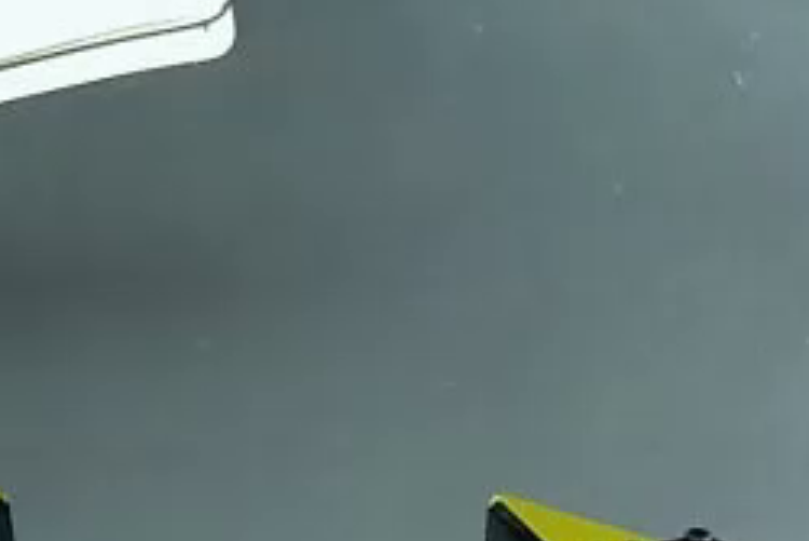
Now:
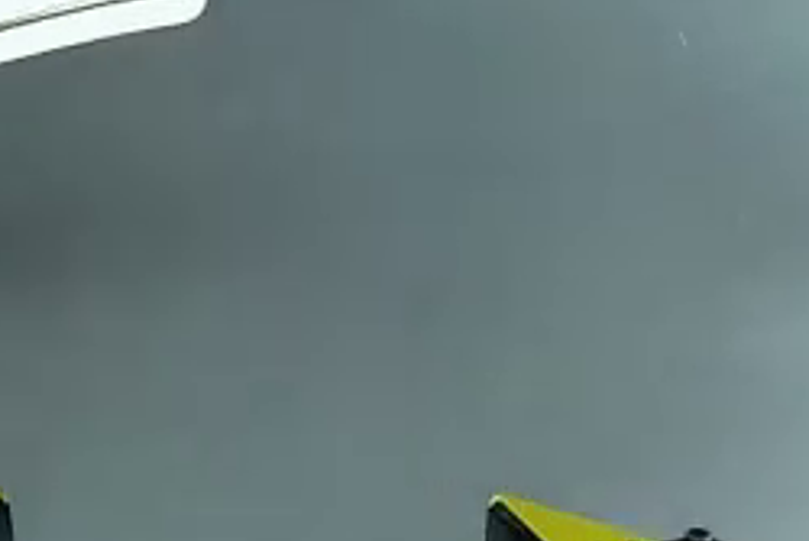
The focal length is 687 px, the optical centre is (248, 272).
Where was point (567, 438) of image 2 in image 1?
[606, 498]
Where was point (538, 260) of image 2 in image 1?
[580, 309]
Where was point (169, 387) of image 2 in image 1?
[189, 417]
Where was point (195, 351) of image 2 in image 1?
[217, 384]
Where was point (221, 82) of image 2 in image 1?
[253, 118]
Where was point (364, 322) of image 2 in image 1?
[390, 364]
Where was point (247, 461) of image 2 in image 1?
[264, 498]
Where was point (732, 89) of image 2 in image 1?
[796, 130]
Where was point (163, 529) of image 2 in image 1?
out of view
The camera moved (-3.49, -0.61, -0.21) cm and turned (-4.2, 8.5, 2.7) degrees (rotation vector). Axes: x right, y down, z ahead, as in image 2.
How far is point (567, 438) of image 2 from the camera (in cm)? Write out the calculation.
Match in image 1: (606, 498)
Lens distortion: too large to triangulate
Depth ≈ 35.3 cm
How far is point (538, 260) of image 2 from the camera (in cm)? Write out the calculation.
Match in image 1: (580, 309)
Lens distortion: too large to triangulate
Depth ≈ 33.6 cm
